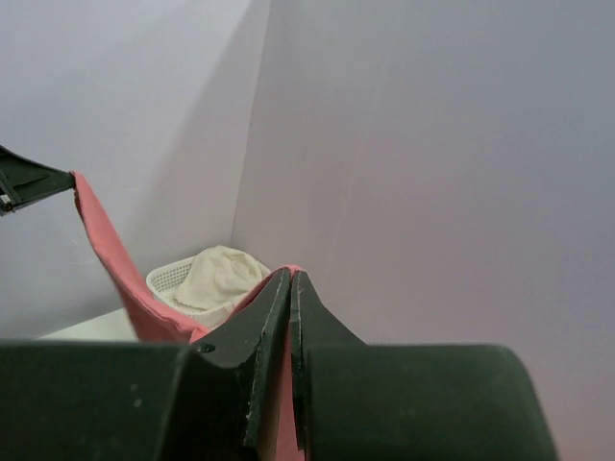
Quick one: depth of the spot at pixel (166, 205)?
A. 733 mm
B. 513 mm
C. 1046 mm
C
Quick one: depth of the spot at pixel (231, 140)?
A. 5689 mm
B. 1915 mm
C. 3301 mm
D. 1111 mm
D
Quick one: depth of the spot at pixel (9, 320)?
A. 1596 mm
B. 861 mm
B
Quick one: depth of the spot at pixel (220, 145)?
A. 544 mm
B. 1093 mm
B
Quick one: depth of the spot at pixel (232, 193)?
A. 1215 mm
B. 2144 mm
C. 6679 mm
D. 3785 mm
A
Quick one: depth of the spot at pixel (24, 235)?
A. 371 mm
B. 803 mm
B
